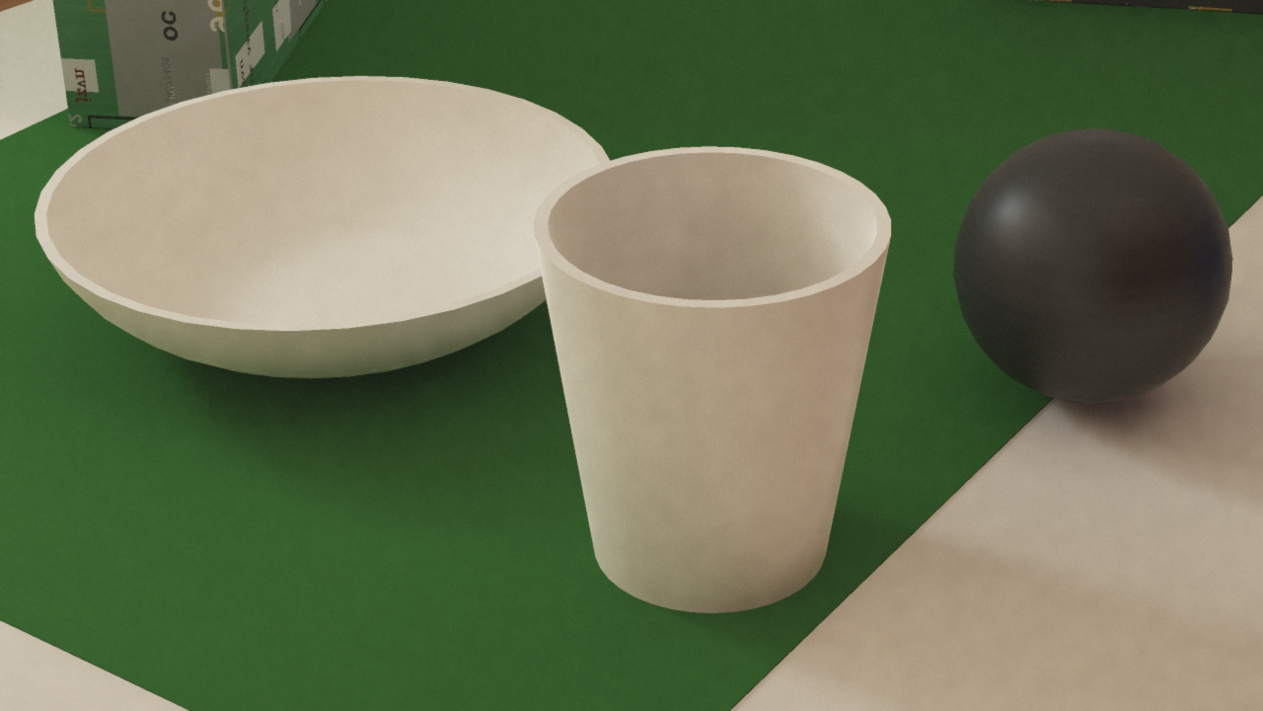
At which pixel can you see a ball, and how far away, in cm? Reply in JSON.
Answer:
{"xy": [1092, 266], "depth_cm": 54.9}

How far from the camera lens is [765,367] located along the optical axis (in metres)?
0.477

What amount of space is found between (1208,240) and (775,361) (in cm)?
13.7

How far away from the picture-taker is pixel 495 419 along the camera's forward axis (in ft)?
1.926

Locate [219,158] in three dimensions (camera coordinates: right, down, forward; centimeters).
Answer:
(-11.6, -5.6, 67.3)

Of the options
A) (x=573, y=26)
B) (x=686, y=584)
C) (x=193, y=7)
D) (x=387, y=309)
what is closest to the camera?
(x=686, y=584)

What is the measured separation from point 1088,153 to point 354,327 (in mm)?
177

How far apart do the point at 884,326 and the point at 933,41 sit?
0.645 feet

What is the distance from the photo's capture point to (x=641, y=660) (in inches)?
19.75

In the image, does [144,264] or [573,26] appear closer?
[144,264]

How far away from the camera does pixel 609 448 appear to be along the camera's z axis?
1.637ft

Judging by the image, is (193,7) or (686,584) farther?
(193,7)

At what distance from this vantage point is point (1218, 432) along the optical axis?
0.579 m

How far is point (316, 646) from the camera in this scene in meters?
0.507

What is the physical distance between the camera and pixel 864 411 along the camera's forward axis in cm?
58.8

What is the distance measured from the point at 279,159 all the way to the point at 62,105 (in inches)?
4.51

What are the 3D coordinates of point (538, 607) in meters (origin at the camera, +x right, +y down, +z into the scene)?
(-0.020, 0.055, 0.518)

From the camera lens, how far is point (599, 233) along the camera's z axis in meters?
0.524
